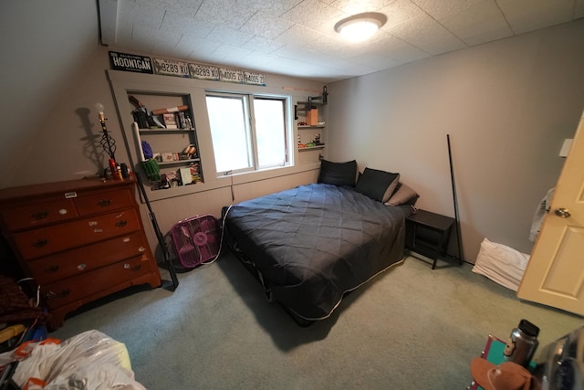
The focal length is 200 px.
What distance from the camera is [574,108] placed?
1614 millimetres

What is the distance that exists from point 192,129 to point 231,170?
73 centimetres

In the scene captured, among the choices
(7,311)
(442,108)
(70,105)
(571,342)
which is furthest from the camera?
(442,108)

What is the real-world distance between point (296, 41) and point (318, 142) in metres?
2.04

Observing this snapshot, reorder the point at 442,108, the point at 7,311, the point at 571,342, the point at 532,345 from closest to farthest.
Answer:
the point at 571,342
the point at 532,345
the point at 7,311
the point at 442,108

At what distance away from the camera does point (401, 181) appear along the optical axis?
9.26 ft

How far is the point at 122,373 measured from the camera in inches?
36.7

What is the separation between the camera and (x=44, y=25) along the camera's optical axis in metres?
1.01

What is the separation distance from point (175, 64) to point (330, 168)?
2540 mm

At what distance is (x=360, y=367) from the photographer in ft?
4.40

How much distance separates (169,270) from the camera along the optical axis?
2168 millimetres

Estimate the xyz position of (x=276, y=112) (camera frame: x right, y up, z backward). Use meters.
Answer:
(-0.26, 1.33, -3.28)

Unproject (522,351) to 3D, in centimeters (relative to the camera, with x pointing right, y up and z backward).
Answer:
(104, -70, -91)

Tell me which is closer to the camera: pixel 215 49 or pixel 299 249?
pixel 299 249

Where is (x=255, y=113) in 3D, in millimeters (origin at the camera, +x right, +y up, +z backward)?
(-546, 1229, -3066)

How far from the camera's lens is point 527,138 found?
1.84m

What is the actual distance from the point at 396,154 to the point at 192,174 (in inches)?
108

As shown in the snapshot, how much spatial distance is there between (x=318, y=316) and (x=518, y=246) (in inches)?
85.1

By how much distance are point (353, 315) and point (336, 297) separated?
327 millimetres

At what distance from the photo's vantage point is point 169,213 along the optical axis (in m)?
2.44

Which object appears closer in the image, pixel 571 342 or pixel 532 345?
pixel 571 342

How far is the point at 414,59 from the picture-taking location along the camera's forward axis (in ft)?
7.82

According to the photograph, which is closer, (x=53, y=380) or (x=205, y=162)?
(x=53, y=380)
